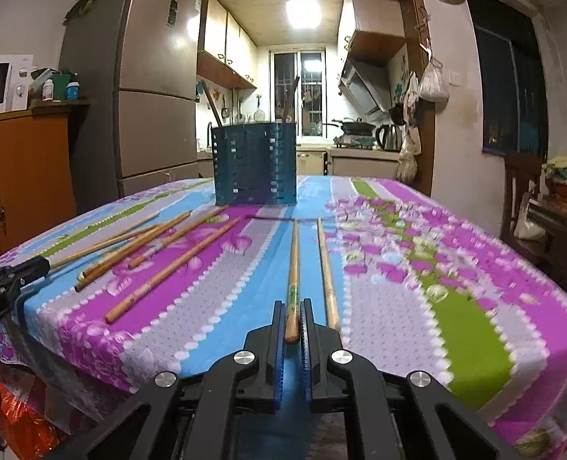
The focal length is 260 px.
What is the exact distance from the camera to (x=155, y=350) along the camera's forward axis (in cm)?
11.8

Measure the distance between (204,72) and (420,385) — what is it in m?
2.86

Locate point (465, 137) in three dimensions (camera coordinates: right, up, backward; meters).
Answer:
(1.047, 0.551, -1.149)

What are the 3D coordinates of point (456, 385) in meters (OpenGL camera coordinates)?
(0.083, -0.074, -0.085)

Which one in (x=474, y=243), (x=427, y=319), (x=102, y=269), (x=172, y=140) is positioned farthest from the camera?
(x=172, y=140)

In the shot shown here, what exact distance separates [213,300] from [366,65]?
2390 millimetres

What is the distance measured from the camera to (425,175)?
1.29 m

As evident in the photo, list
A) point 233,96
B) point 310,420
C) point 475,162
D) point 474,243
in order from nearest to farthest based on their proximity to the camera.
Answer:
point 310,420 → point 474,243 → point 475,162 → point 233,96

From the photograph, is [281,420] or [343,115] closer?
[281,420]

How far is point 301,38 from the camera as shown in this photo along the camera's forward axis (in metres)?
2.73

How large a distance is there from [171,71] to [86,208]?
74.3cm

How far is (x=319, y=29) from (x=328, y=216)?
3.21 meters

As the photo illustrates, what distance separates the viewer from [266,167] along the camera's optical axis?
402mm

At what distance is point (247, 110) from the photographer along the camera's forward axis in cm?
329.3

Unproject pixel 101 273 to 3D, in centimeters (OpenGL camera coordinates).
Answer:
(-17.6, -4.0, -19.9)

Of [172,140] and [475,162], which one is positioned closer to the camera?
[172,140]

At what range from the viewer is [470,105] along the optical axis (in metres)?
1.08

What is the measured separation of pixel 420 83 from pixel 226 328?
1.56m

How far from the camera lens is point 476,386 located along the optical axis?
8.2 centimetres

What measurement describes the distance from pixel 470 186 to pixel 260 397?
165.7 centimetres

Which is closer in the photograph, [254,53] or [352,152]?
[352,152]

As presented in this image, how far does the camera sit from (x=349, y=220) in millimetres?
335

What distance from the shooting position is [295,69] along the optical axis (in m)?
3.14
